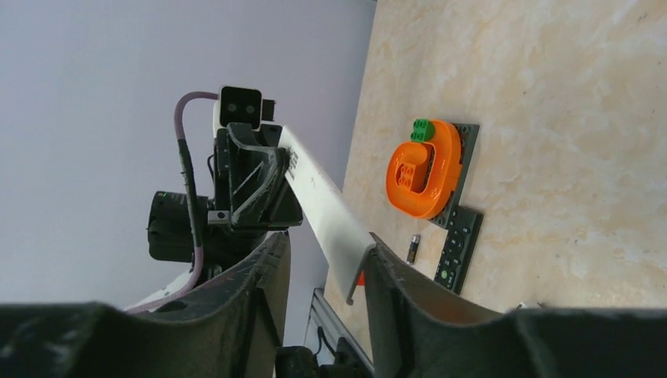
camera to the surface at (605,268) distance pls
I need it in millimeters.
Approximately 246 millimeters.
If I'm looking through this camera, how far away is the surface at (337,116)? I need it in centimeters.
Approximately 80 centimeters.
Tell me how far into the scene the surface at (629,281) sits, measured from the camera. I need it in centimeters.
Approximately 23 centimeters.
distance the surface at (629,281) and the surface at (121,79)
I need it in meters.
Approximately 0.81 meters.
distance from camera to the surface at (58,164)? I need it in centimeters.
Approximately 65 centimeters.
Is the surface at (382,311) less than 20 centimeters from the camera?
Yes.
